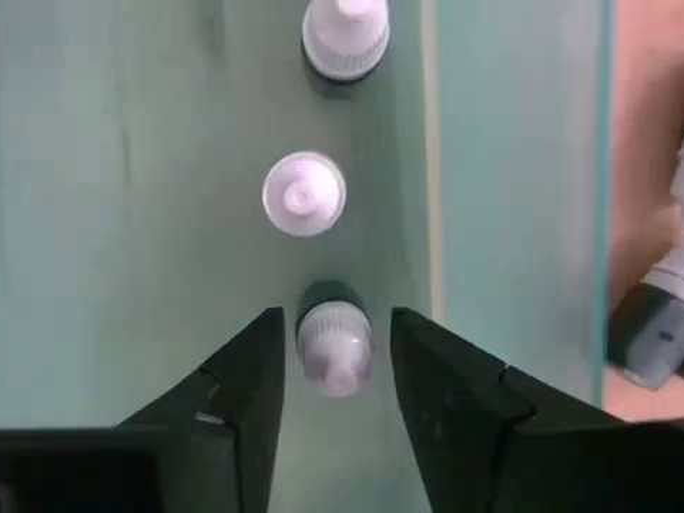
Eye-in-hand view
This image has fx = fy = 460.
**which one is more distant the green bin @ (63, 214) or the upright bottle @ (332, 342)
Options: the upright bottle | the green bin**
the green bin

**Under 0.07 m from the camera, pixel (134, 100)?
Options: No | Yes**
No

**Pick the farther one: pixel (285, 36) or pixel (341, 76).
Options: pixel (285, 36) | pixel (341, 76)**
pixel (285, 36)

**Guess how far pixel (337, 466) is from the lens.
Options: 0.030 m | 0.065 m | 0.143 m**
0.143 m

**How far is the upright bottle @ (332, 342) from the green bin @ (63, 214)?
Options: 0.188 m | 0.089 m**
0.089 m

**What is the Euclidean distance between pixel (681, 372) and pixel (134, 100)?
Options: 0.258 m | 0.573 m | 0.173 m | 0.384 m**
0.173 m

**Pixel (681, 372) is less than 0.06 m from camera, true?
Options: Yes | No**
No

